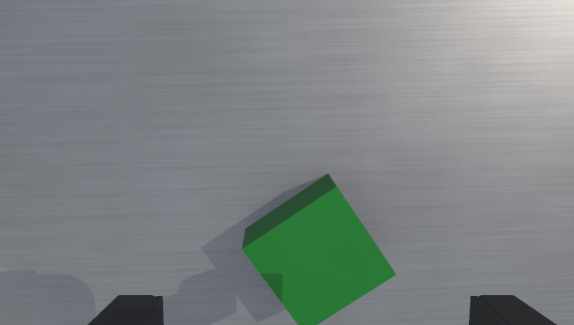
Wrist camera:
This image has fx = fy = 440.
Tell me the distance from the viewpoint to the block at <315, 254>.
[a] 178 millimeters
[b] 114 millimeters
a
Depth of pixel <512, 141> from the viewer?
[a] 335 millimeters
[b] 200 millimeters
b
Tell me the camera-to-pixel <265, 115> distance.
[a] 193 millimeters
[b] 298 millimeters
a
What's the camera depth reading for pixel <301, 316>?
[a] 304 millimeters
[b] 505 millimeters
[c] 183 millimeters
c
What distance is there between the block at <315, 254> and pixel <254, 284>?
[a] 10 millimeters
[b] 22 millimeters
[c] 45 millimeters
c
